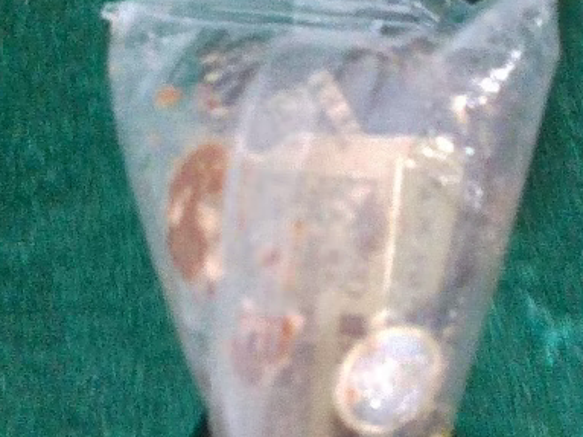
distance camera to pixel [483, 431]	24.3 cm.
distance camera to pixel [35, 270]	24.8 cm.
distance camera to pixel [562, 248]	23.0 cm.
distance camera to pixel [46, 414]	25.8 cm.
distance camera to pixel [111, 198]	24.0 cm.
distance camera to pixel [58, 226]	24.4 cm.
